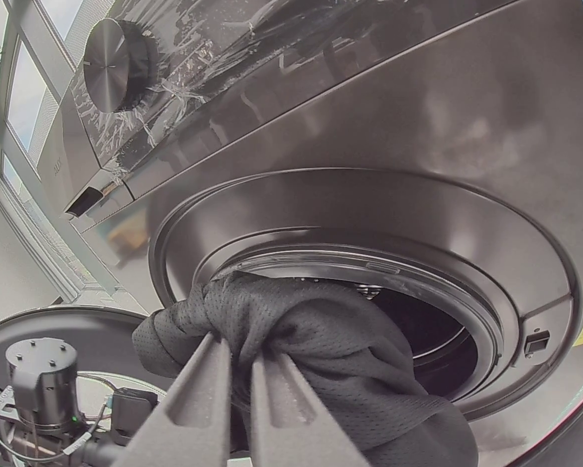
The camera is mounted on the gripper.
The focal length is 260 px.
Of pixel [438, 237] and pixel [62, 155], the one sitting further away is pixel [62, 155].
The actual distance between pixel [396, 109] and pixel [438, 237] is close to 8 centimeters.
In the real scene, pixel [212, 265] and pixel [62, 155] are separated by 20 centimeters, point to point.
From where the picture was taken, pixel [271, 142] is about 13 centimeters away.
